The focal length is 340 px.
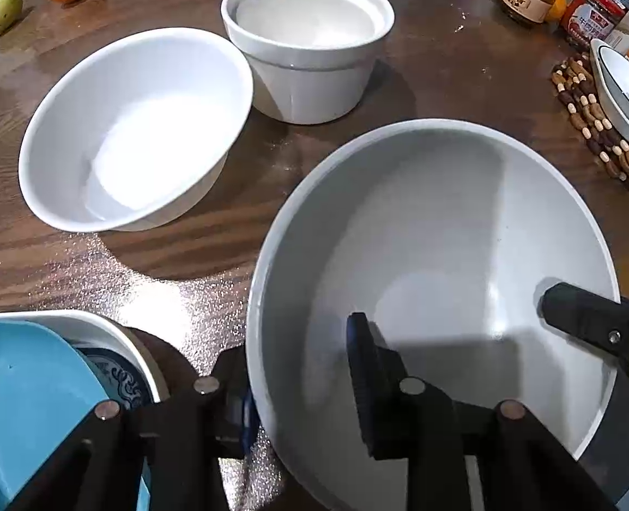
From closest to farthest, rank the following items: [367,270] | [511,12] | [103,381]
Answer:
[103,381]
[367,270]
[511,12]

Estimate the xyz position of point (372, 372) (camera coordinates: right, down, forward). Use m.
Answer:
(0.015, 0.032, 0.086)

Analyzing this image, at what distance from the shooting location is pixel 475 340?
139 millimetres

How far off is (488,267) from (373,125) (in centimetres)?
10.1

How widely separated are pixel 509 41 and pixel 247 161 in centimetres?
28.5

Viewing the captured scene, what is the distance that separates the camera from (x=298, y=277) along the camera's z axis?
0.349 feet

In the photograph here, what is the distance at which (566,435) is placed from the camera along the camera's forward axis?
91 millimetres

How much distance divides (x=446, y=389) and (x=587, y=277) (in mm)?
79

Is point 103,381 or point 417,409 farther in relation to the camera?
point 103,381

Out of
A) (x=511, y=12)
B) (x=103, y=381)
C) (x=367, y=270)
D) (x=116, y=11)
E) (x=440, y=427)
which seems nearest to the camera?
(x=440, y=427)

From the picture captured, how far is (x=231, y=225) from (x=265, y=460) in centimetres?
10.8

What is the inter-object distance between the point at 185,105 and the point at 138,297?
0.346 ft

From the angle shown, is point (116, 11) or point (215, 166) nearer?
point (215, 166)

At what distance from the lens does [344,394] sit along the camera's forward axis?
0.120 metres

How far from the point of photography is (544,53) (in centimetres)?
24.1

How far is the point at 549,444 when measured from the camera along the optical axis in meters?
0.051

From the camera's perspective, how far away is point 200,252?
0.149m

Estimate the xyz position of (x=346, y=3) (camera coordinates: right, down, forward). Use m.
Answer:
(0.018, -0.139, 0.146)

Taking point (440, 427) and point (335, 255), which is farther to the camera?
point (335, 255)

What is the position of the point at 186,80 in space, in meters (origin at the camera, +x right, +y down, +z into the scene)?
(-0.069, -0.093, 0.152)

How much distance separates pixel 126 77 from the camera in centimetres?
14.4

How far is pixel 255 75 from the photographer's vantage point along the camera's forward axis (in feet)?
0.454

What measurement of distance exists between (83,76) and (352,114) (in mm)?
155
